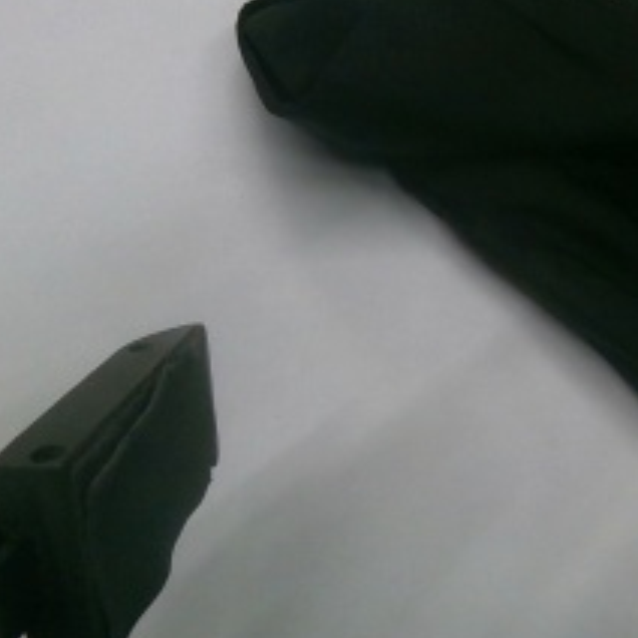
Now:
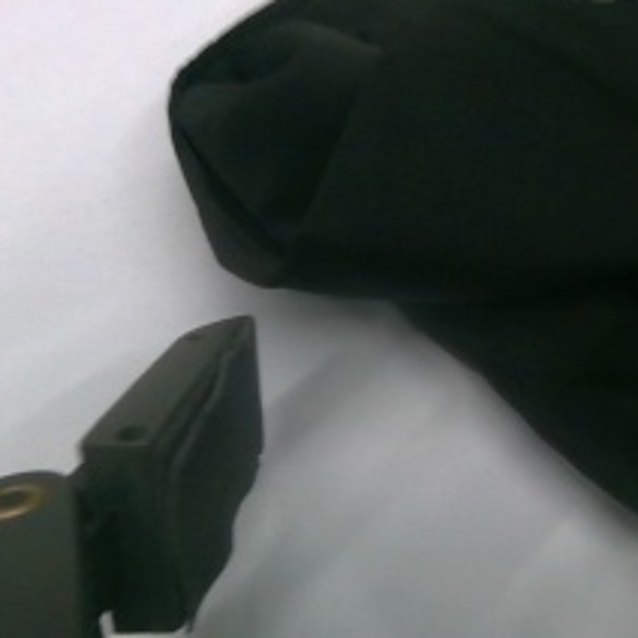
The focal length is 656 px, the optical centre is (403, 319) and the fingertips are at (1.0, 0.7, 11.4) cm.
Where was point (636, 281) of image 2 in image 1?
[565, 154]
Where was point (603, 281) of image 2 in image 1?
[541, 151]
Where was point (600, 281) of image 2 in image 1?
[539, 150]
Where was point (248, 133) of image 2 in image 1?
[296, 37]
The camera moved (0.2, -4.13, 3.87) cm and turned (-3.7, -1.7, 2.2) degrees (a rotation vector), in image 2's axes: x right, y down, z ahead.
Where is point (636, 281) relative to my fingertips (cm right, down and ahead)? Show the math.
In image 1: (565, 154)
Lens distortion: small
Without the rotation = (565, 154) rotated by (3.7, 1.7, -2.2) degrees = (582, 100)
Parallax in y = 100 − 281 = -181 px
Pixels from centre = 100 − 319 = -219 px
Depth = (focal length × move down − pixels from centre × move ahead) / parallax = (656 × (-4.13) − (-219) × 3.87) / (-181) = (-2709.28 − (-847.53)) / (-181) = -1861.75 / (-181) = 10.3 cm
Right of the camera = (x − centre x) × depth / focal length = (636 − 403) × 10.3 / 656 = 3.7 cm
Down from the camera = (y − centre y) × depth / focal length = (281 − 319) × 10.3 / 656 = -0.6 cm
Offset = (right, down, depth) − fingertips = (3.7, -0.6, 10.3) − (1.0, 0.7, 11.4) = (2.7, -1.3, -1.1) cm
Between the fingers? maybe
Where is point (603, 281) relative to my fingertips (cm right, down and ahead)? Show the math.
In image 1: (541, 151)
Lens distortion: small
Without the rotation = (541, 151) rotated by (3.7, 1.7, -2.2) degrees = (557, 98)
Parallax in y = 98 − 281 = -183 px
Pixels from centre = 98 − 319 = -221 px
Depth = (focal length × move down − pixels from centre × move ahead) / parallax = (656 × (-4.13) − (-221) × 3.87) / (-183) = (-2709.28 − (-855.27)) / (-183) = -1854.01 / (-183) = 10.1 cm
Right of the camera = (x − centre x) × depth / focal length = (603 − 403) × 10.1 / 656 = 3.1 cm
Down from the camera = (y − centre y) × depth / focal length = (281 − 319) × 10.1 / 656 = -0.6 cm
Offset = (right, down, depth) − fingertips = (3.1, -0.6, 10.1) − (1.0, 0.7, 11.4) = (2.1, -1.3, -1.3) cm
Between the fingers? maybe
